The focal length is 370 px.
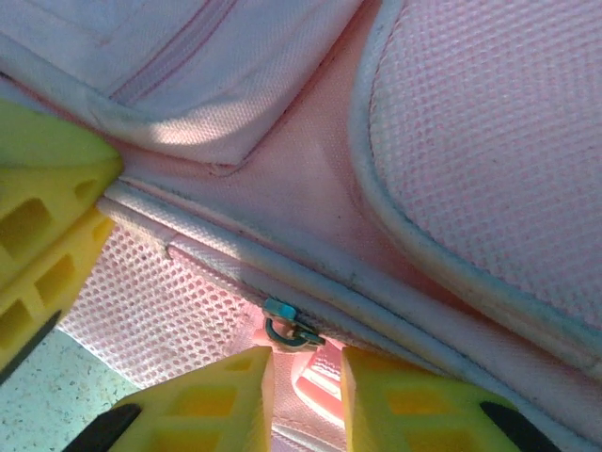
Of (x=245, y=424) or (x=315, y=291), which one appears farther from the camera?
(x=315, y=291)

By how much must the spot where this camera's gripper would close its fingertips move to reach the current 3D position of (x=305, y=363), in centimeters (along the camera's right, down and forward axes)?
(-0.1, 0.1, 0.6)

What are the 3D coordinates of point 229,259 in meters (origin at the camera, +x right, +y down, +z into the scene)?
(-0.016, 0.006, 0.079)

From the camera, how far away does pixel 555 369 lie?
0.231ft

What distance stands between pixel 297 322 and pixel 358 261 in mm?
19

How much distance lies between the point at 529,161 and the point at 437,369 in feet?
0.147

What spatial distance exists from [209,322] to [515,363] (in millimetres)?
74

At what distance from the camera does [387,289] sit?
3.11 inches

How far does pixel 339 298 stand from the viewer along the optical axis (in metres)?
0.080

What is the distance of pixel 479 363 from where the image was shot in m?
0.072

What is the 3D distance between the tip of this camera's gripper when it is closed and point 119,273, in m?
0.059

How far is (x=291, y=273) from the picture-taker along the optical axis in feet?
0.265

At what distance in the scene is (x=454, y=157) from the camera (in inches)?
2.88

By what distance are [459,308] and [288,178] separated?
0.046 meters

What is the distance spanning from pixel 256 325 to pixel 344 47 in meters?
0.073

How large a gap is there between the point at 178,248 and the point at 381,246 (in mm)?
45

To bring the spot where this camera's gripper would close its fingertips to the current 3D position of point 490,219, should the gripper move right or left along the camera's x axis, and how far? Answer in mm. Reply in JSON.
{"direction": "right", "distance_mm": 36}

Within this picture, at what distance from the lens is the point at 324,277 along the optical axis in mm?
81

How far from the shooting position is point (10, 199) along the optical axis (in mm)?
53

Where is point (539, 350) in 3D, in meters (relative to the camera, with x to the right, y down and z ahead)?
(0.047, 0.024, 0.072)

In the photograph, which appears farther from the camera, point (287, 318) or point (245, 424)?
point (287, 318)

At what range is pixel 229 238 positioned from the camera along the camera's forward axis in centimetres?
7.9

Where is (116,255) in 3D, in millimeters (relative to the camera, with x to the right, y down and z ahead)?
(-52, 7, 103)
